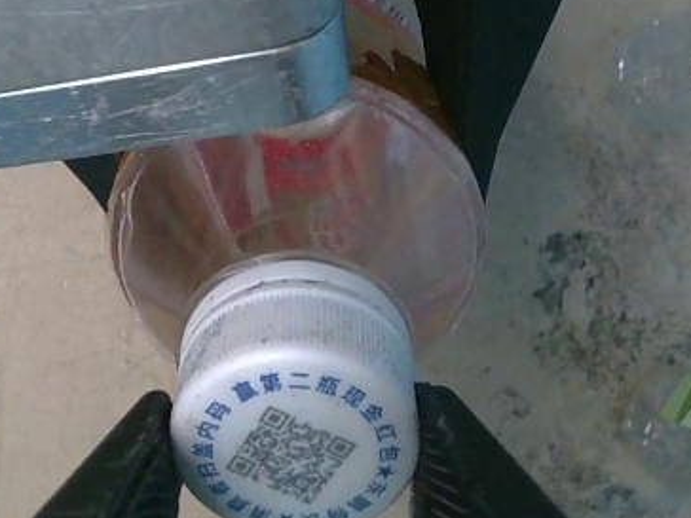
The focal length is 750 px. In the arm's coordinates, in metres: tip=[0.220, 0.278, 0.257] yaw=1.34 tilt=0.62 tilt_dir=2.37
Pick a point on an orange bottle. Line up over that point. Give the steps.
Orange bottle: pixel (298, 217)
Where the gripper would land: (290, 417)
Offset right in the picture ≈ 0.008 m
Offset up in the picture ≈ 0.026 m
Picture right, in the arm's axes = (cos(yaw), sin(yaw)) = (cos(1.34), sin(1.34)) = (0.229, 0.973)
Picture up, in the arm's axes = (-sin(yaw), cos(yaw)) = (-0.973, 0.229)
Move = offset right × picture right + offset up × picture up = 0.008 × (0.229, 0.973) + 0.026 × (-0.973, 0.229) = (-0.023, 0.014) m
New position = tip + move = (0.220, 0.278) + (-0.023, 0.014) = (0.197, 0.292) m
Distance to move = √((-0.023)² + 0.014²) = 0.027 m
Already lined up (within 0.02 m)? 0.027 ≥ 0.02, so no
